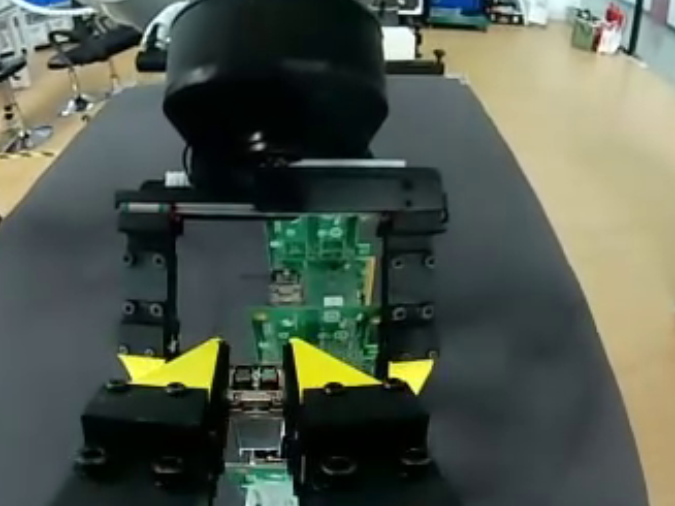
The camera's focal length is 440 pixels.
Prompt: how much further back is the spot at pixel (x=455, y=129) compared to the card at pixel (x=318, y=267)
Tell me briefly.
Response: My estimate is 33.9 centimetres.

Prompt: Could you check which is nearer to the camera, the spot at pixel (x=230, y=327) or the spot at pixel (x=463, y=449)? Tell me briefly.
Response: Going with the spot at pixel (x=463, y=449).

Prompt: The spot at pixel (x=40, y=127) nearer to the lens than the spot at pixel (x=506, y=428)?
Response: no

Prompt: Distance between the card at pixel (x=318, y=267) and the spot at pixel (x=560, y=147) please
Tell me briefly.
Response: Close to 210.1 centimetres.

